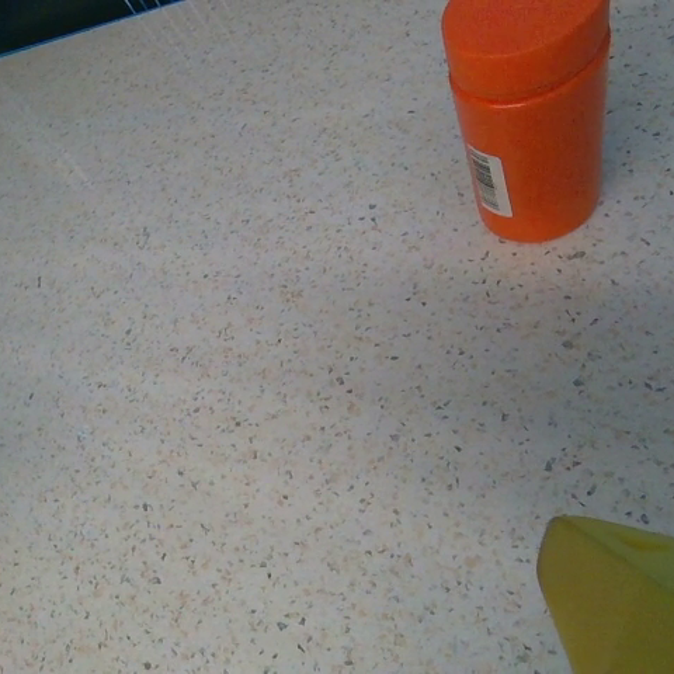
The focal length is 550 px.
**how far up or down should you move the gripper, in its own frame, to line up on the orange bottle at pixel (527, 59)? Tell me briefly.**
You'd move 3.0 inches up.

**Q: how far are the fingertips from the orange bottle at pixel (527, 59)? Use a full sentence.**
Measured at the fingertips, my distance to the orange bottle at pixel (527, 59) is 6.7 inches.

